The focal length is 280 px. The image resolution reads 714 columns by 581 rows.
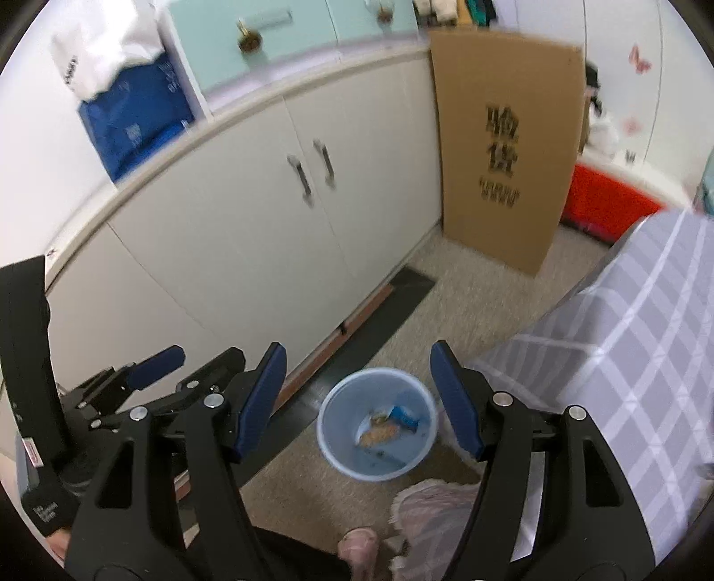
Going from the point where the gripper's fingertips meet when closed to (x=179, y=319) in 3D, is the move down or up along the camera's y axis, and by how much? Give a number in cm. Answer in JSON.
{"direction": "down", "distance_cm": 5.0}

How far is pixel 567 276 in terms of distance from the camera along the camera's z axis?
0.874 metres

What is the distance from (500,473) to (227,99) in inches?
25.16

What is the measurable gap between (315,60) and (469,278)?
34.82 inches

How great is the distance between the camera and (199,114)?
43.3 cm

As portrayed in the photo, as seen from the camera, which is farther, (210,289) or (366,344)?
(366,344)

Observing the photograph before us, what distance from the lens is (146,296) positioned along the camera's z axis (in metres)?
0.385

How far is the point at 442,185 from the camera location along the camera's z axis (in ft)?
3.267

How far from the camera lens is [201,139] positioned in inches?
13.93

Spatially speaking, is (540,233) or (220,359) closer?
(220,359)

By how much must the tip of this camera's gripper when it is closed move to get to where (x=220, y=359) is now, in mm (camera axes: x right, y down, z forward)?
(-82, 12, 11)

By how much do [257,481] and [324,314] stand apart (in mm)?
603

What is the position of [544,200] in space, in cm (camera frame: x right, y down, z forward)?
(57.6, -23.4, 69.4)

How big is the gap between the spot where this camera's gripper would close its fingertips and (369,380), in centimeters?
50.5

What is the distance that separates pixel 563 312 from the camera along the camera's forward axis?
0.486ft

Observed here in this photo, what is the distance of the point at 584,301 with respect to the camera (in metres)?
0.129

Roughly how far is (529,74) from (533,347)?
0.692 meters

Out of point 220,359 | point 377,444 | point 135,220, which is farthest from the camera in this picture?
point 377,444

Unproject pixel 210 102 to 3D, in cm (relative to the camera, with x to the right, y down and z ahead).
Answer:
(-29.8, -34.8, 41.1)

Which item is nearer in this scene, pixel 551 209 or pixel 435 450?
pixel 435 450

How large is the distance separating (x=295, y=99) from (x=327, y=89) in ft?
0.269

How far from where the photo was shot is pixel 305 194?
570 millimetres

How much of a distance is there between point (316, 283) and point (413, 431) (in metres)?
0.491

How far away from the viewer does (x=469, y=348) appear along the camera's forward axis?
81.6 centimetres

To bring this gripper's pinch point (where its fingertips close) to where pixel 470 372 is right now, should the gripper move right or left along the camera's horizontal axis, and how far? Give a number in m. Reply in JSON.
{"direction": "right", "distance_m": 0.038}

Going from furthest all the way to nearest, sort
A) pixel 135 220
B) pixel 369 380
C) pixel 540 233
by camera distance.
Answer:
pixel 540 233
pixel 369 380
pixel 135 220

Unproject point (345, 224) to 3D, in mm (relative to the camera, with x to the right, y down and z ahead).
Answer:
(-36, -133, 707)
